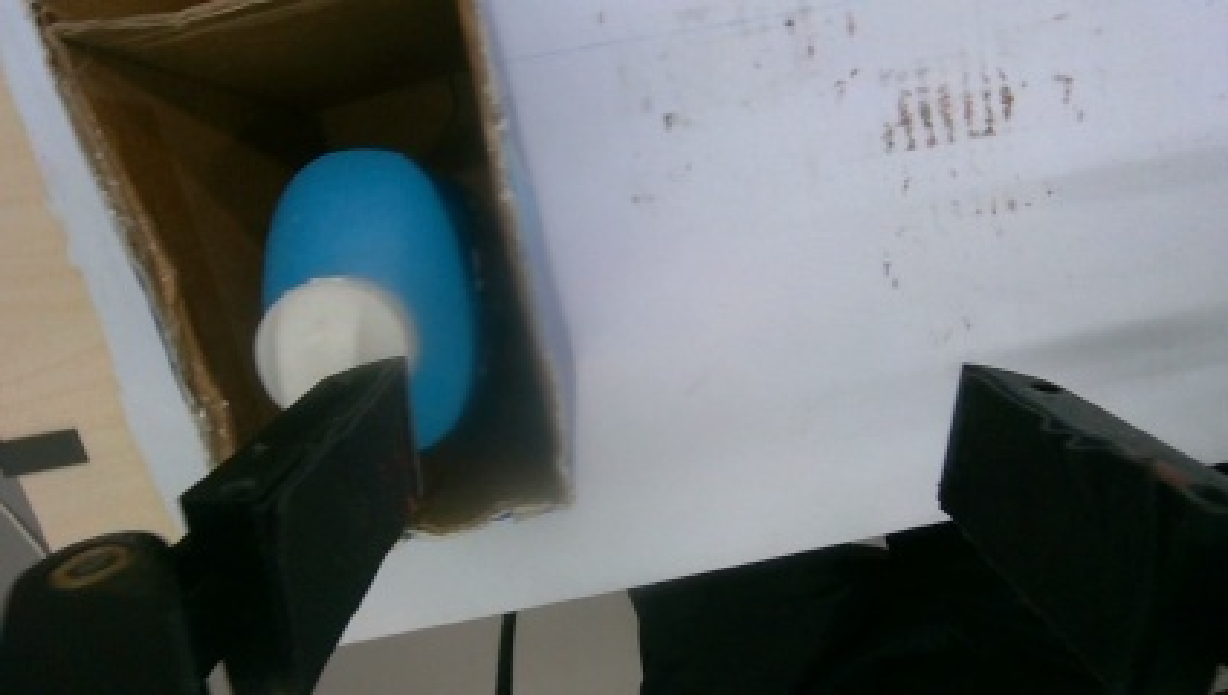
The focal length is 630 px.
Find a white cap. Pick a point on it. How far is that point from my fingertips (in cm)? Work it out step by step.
Where the fingertips would meet: pixel (668, 389), depth ≈ 11.4 cm
White cap: pixel (340, 325), depth ≈ 13.3 cm
Forward = object depth - fingertip depth = 13.3 - 11.4 = 1.9 cm
Right of the fingertips ≈ -6.8 cm
Down from the fingertips ≈ -1.2 cm
Total distance = √(forward² + right² + down²) = √(1.9² + (-6.8)² + (-1.2)²) = 7.2 cm
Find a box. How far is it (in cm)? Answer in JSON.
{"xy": [218, 88], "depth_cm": 21.1}
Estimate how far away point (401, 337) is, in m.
0.141
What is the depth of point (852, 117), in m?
0.326
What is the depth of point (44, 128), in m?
0.299
